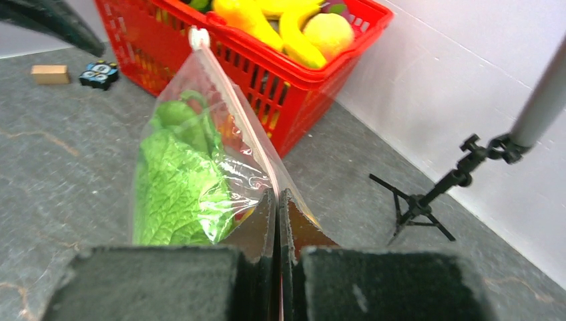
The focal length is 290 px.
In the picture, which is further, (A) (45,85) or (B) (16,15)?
(A) (45,85)

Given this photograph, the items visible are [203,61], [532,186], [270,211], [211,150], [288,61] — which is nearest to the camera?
[270,211]

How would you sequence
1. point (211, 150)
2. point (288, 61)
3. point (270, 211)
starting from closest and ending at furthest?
point (270, 211) → point (211, 150) → point (288, 61)

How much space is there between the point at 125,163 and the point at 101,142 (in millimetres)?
61

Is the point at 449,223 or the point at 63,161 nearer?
the point at 63,161

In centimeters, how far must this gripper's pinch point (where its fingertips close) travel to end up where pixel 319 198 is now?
37.6

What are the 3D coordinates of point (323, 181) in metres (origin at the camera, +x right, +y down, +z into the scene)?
(0.078, 0.038, 0.542)

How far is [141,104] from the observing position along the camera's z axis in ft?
1.821

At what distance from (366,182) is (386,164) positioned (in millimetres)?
79

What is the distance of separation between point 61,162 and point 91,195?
0.268 ft

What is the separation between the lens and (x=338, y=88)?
1.843ft

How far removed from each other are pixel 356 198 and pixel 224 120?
1.339 ft

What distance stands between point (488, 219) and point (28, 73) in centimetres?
94.3

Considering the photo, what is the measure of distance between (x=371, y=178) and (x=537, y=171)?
0.279 metres

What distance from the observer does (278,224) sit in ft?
0.325

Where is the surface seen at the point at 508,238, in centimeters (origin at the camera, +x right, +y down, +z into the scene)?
(44.7, 15.1, 56.4)

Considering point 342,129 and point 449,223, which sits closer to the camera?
point 449,223

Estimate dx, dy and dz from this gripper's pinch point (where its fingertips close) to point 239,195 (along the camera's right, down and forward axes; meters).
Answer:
(-0.021, 0.002, 0.008)

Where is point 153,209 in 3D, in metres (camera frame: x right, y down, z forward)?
(-0.072, 0.027, 0.162)

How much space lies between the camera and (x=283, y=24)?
1.458 ft

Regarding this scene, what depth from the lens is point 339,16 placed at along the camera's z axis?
1.402ft

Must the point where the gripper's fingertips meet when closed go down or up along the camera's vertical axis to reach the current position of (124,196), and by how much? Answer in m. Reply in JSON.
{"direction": "down", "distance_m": 0.036}

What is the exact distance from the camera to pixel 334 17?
425 millimetres

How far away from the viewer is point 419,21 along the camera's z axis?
1.769 ft

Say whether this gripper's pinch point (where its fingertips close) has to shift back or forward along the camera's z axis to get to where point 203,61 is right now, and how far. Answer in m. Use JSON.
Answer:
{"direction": "forward", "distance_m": 0.048}

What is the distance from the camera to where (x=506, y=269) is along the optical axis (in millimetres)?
515

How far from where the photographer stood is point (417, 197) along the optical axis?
1.555 ft
